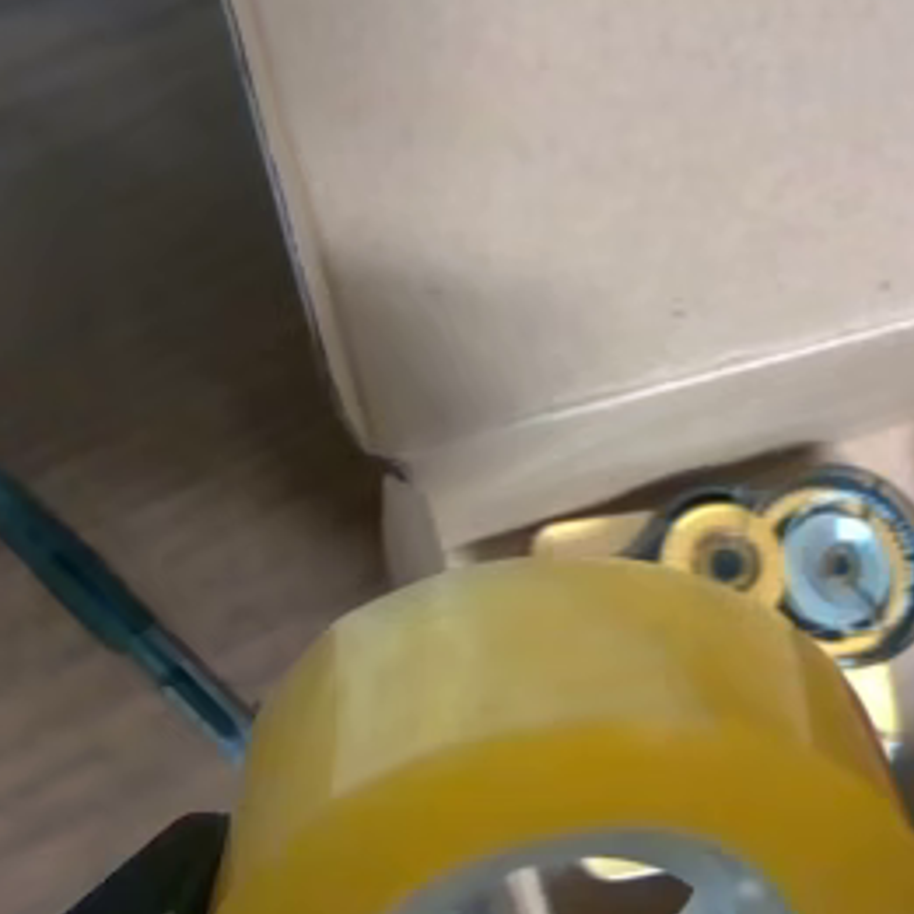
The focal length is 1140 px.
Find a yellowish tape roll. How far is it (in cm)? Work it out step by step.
Position in the image: (558, 709)
Edge pixels: (232, 833), (912, 833)
Span in pixels = 912 − 232 = 680 px
Actual span ≈ 4.5 cm
Distance = focal length × actual span / span in pixels = 1140 × 4.5 / 680 = 7.5 cm
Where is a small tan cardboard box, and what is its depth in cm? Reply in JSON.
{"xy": [789, 145], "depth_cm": 19.6}
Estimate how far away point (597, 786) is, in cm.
7.1
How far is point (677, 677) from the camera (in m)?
0.07
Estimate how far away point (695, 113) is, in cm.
19.4
